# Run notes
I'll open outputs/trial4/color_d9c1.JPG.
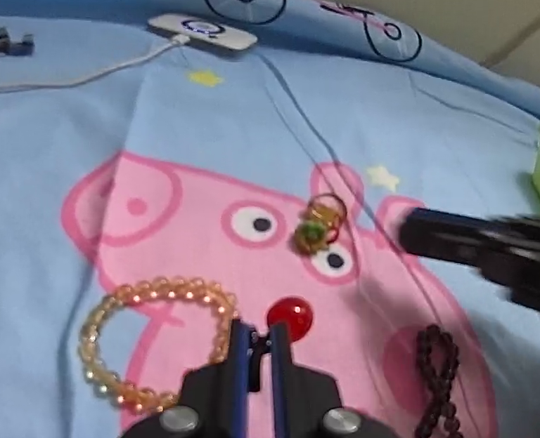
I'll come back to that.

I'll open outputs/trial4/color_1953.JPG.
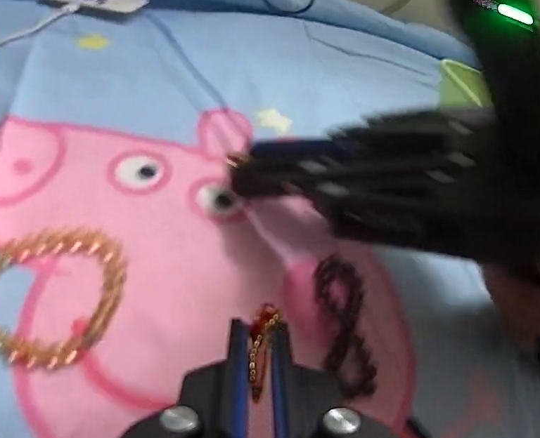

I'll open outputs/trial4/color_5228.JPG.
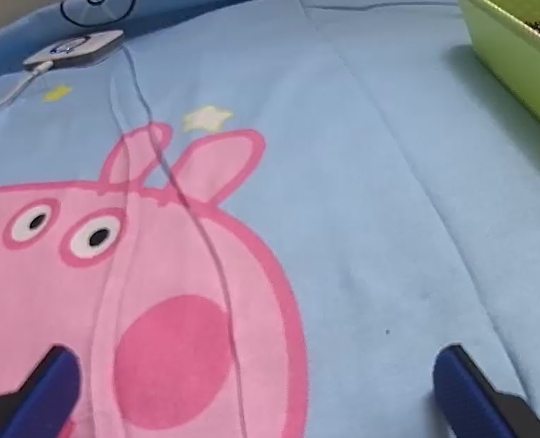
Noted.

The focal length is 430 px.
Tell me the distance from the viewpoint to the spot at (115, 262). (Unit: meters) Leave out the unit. 0.166
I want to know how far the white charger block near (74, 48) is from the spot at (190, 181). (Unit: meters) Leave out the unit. 0.240
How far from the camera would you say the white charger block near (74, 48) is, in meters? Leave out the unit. 0.336
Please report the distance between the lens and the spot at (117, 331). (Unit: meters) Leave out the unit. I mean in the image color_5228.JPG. 0.142
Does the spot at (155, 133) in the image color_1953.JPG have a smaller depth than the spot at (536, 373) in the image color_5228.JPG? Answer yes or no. no
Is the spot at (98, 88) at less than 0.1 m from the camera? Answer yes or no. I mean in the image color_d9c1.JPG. no
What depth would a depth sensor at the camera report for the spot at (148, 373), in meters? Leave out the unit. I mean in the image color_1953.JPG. 0.147
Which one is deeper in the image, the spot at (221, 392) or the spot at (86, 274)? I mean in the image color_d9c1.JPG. spot at (86, 274)
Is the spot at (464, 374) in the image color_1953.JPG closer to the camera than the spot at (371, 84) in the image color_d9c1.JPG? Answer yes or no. yes
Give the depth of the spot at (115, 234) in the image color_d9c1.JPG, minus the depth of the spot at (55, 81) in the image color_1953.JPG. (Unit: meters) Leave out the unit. -0.049
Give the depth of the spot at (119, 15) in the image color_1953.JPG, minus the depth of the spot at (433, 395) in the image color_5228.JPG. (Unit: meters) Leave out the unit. 0.221
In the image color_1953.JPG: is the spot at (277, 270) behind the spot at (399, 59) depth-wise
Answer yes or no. no
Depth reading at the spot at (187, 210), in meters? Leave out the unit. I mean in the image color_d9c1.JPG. 0.221
